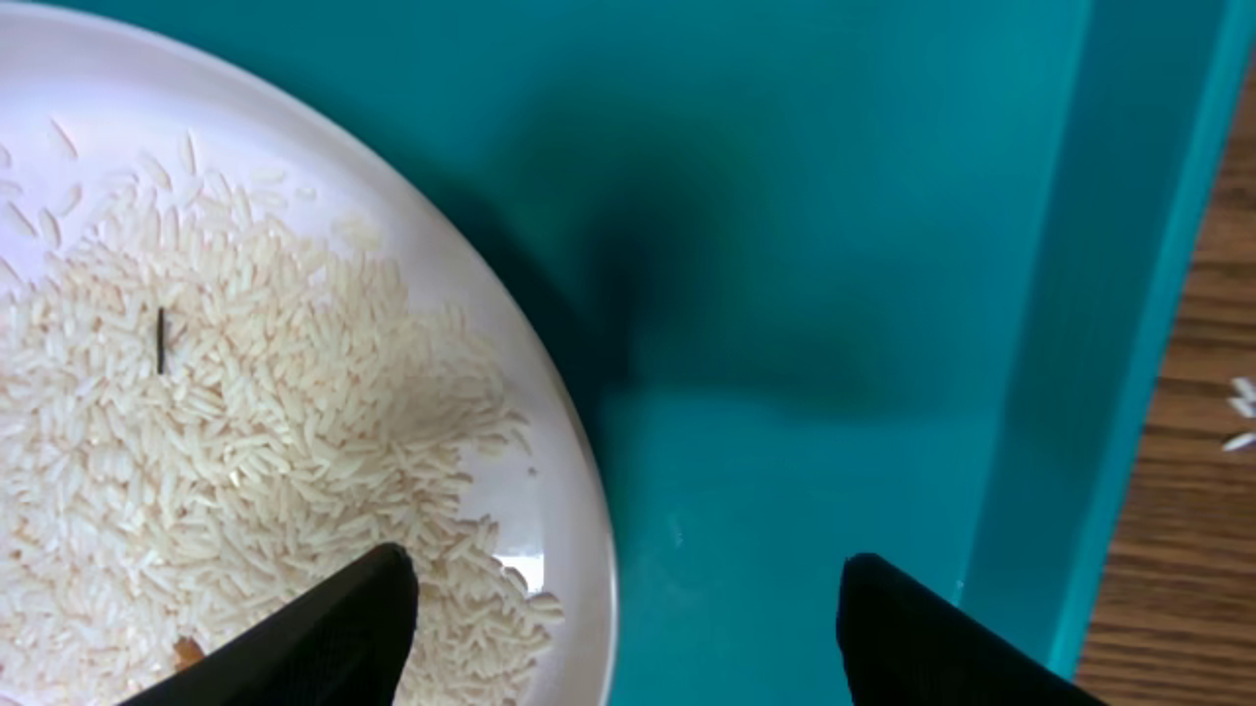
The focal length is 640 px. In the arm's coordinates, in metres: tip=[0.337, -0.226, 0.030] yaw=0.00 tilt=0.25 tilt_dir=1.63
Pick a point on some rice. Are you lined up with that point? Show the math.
Rice: at (210, 479)
Spot straight below the gripper: (628, 488)
Error right in the picture ~ -0.077 m
Error up in the picture ~ 0.005 m
Picture right, in the arm's axes = (cos(yaw), sin(yaw)) = (cos(0.00), sin(0.00)) = (1.000, 0.000)
Picture up, in the arm's axes = (-sin(yaw), cos(yaw)) = (0.000, 1.000)
Move = error right * picture right + error up * picture up = -0.077 * (1.000, 0.000) + 0.005 * (0.000, 1.000) = (-0.077, 0.005) m
New position = tip + move = (0.337, -0.226) + (-0.077, 0.005) = (0.260, -0.221) m
Length of the move = sqrt((-0.077)**2 + 0.005**2) = 0.077 m
Lined up (within 0.02 m)? 0.077 >= 0.02, so no
